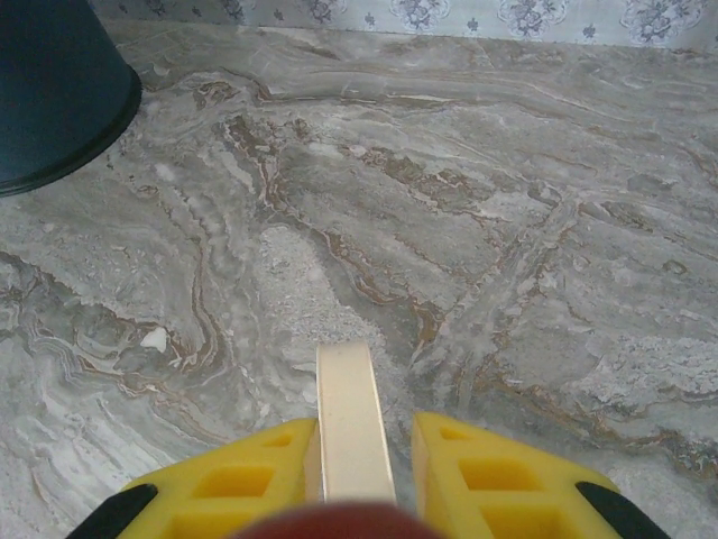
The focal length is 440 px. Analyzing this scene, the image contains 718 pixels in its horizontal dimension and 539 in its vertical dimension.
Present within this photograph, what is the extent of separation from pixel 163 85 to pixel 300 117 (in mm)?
186

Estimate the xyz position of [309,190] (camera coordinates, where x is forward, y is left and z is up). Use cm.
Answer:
(38.6, 4.5, 7.0)

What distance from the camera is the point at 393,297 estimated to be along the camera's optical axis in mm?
319

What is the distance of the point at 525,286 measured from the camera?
0.310 m

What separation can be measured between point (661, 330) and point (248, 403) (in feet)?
0.899

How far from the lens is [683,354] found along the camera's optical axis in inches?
10.72

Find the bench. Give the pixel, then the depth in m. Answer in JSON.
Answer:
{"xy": [471, 225], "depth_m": 0.345}

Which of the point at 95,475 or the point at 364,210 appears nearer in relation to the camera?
the point at 95,475

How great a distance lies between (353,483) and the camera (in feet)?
0.308

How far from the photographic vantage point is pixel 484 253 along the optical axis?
0.329 meters

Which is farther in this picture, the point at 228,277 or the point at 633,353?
the point at 228,277

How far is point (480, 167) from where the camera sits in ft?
1.231

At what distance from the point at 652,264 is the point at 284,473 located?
32.7 centimetres

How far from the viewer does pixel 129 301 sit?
345 mm

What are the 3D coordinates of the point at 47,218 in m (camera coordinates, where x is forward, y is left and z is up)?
(0.407, 0.294, 0.048)

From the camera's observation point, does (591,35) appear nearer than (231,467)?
No

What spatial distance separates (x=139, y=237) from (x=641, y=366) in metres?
0.394

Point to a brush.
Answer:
[353,404]

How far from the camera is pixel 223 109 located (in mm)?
464
